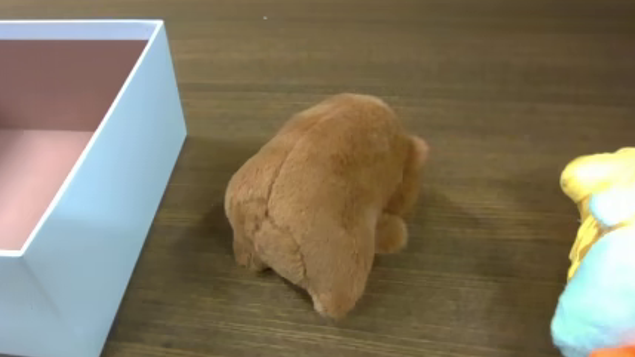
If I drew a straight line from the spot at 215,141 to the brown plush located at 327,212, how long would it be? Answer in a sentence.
I'd say 16.8 centimeters.
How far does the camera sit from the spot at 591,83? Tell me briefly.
Approximately 42.2 centimeters.
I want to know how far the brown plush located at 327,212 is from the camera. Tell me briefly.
Somewhere near 22.2 centimeters.
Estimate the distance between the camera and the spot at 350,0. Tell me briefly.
About 53.8 centimeters from the camera.
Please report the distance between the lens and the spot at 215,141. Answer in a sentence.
I'd say 36.2 centimeters.
